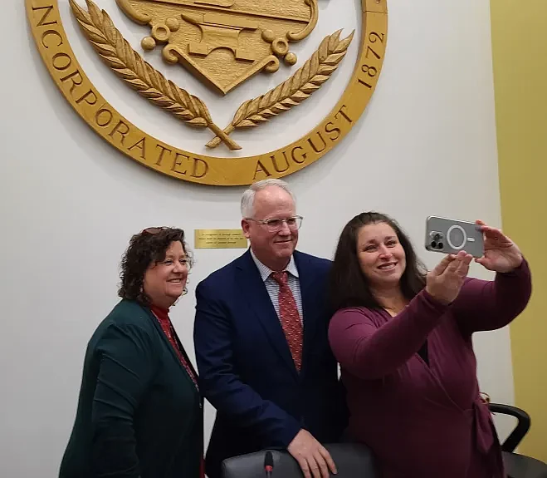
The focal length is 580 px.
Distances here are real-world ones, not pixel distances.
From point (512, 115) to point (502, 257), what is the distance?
1.52 m

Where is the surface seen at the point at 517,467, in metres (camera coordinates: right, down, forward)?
(0.79, 0.74, 1.88)

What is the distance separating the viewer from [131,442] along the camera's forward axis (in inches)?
48.2

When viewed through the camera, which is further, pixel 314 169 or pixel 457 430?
pixel 314 169

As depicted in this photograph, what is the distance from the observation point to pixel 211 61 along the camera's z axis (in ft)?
6.98

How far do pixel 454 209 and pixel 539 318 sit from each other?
0.58 metres

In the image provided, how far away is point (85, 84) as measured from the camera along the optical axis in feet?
6.34

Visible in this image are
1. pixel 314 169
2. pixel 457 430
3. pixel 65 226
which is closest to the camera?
pixel 457 430

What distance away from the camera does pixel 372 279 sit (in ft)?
4.33

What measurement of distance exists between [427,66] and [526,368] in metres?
1.35

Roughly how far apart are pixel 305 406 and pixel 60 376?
35.2 inches

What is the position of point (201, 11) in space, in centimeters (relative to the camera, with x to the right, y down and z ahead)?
(-27, -84, 213)

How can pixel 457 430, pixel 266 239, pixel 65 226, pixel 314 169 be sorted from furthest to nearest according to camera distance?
pixel 314 169 > pixel 65 226 > pixel 266 239 > pixel 457 430

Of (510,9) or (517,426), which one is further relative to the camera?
(510,9)

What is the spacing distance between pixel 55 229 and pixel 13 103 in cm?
43

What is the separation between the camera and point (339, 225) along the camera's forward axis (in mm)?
2260

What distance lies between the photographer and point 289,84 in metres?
2.22

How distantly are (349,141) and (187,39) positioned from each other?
74 cm

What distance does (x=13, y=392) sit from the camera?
70.6 inches

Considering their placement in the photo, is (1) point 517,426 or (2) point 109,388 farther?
(1) point 517,426

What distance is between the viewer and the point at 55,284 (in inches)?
73.6

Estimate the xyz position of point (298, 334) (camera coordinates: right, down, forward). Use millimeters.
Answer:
(61, 234, 1417)

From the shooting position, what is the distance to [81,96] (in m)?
1.92
